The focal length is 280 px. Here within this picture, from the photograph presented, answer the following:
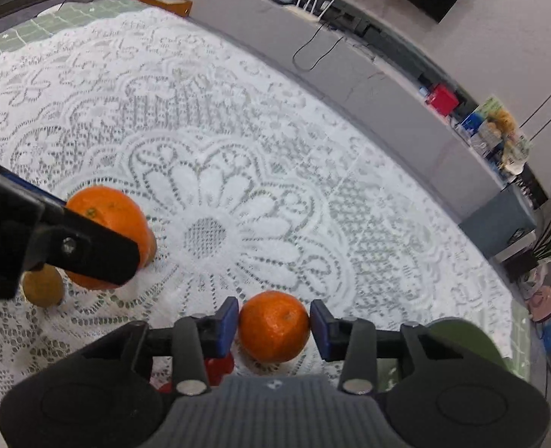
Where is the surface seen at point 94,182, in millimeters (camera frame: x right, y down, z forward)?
(-143, -35, 190)

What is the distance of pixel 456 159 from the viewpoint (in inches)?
46.82

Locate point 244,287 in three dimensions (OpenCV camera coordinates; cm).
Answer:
(-2.2, 4.4, 19.7)

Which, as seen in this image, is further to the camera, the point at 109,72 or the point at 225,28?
the point at 225,28

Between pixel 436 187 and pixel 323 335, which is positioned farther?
pixel 436 187

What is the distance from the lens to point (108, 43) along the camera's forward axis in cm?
30.1

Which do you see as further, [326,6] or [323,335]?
[326,6]

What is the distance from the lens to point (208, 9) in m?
1.353

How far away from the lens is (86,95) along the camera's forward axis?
233 mm

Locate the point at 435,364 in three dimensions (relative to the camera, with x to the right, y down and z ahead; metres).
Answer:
(0.041, 0.035, 0.057)

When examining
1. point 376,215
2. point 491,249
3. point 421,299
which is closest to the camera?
point 421,299

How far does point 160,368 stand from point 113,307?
0.049m

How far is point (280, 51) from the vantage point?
52.66 inches

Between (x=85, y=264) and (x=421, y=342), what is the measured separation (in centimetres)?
10.6

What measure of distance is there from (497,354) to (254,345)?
190 mm

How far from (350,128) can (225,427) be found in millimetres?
416

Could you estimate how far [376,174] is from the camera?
0.354 metres

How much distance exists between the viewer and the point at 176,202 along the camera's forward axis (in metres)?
0.211

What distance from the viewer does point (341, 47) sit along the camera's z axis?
1.179 metres

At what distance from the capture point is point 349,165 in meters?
0.338

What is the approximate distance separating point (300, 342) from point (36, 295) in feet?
0.507

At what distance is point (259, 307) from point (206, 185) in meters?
0.130

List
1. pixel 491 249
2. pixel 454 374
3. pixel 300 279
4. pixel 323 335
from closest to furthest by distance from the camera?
1. pixel 454 374
2. pixel 323 335
3. pixel 300 279
4. pixel 491 249
